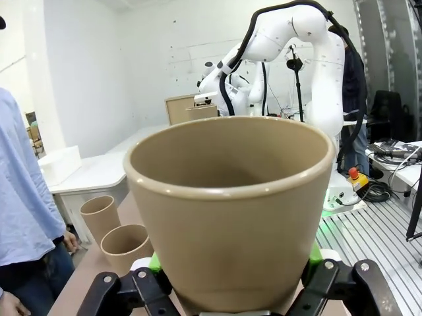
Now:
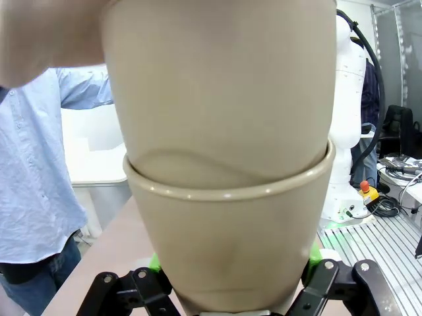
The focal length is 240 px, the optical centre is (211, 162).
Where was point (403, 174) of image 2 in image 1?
[391, 158]
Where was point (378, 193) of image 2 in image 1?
[368, 179]
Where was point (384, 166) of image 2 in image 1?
[372, 152]
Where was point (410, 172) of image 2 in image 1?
[399, 155]
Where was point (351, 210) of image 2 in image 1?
[340, 197]
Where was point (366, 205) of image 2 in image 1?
[356, 192]
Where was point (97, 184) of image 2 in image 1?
[90, 191]
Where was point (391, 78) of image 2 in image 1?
[377, 64]
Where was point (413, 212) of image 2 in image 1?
[405, 195]
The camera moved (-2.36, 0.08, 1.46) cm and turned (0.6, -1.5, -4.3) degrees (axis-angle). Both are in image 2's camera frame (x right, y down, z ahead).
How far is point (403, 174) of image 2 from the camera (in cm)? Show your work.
In image 1: (391, 158)
Lens distortion: too large to triangulate
Depth by eye ≈ 86.4 cm
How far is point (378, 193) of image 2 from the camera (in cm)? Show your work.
In image 1: (368, 179)
Lens distortion: too large to triangulate
Depth by eye ≈ 83.5 cm
